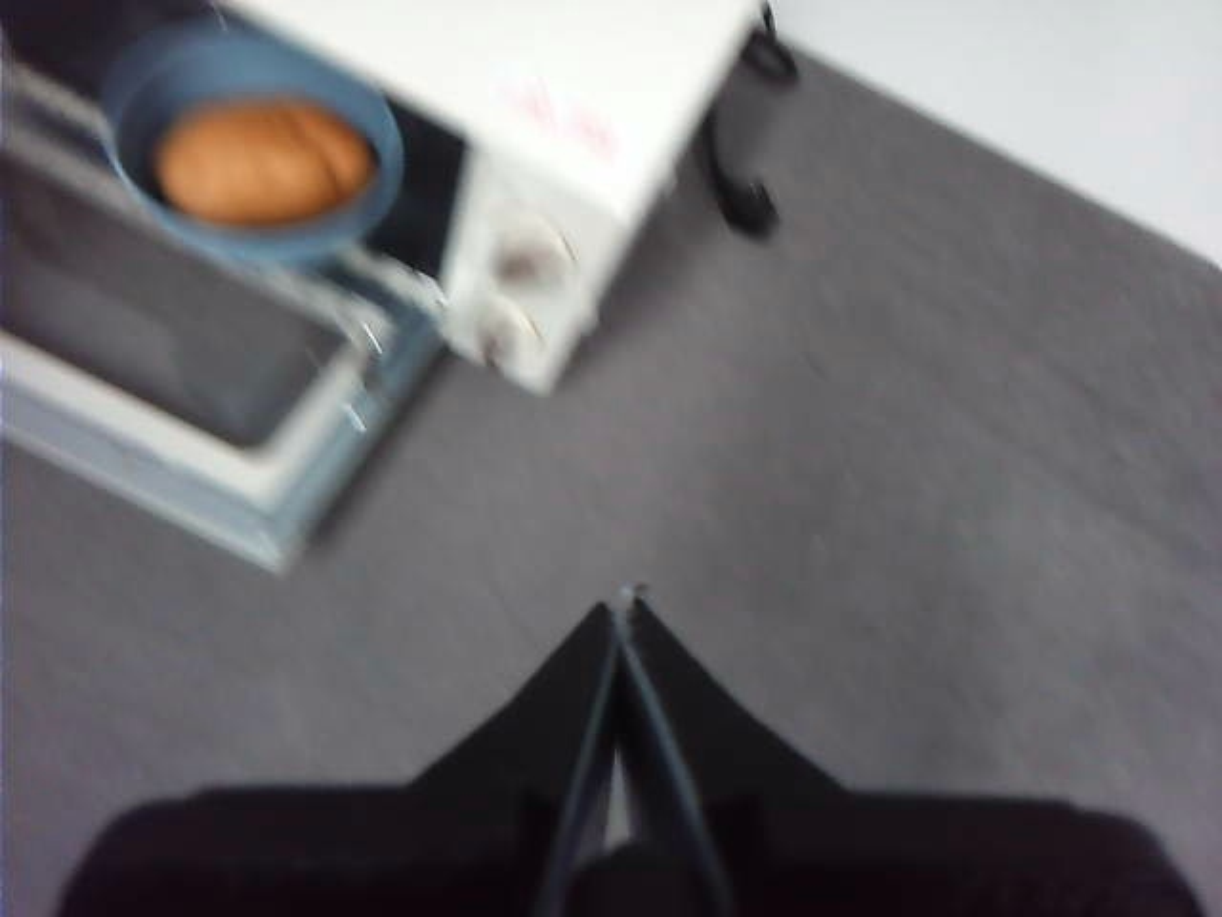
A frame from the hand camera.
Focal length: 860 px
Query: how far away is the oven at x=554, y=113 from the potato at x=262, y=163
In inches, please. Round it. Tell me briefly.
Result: Around 5 inches.
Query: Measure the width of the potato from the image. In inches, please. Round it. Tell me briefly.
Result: About 2 inches, judging by the image.
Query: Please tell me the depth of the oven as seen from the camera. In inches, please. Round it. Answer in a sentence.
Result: It's about 14 inches away.
